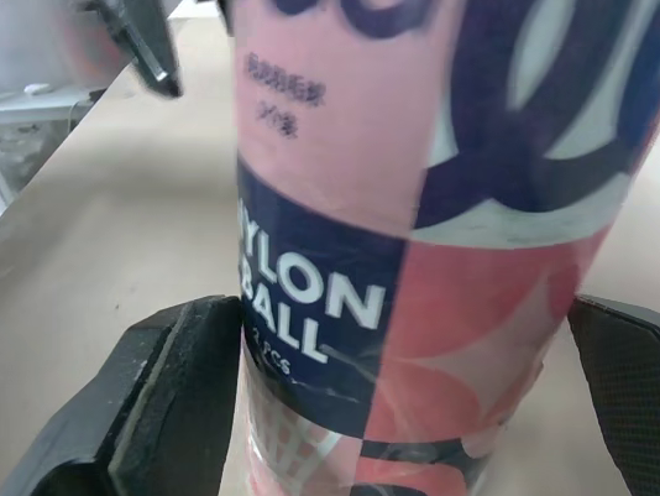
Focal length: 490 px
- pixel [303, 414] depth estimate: 81 mm
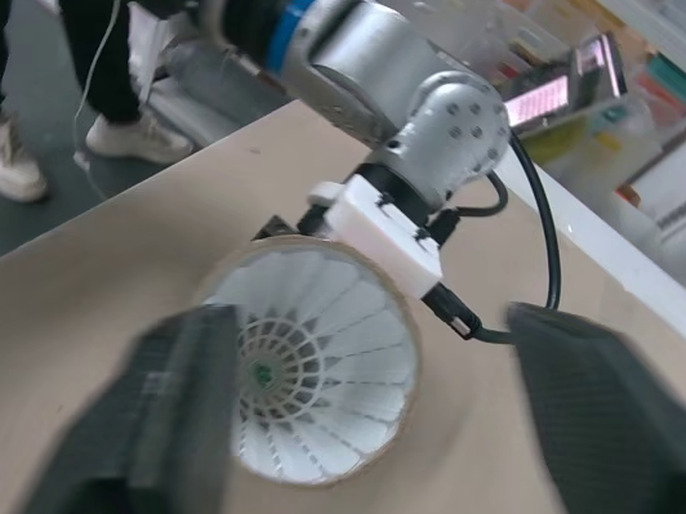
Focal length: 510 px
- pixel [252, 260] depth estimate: 146 mm
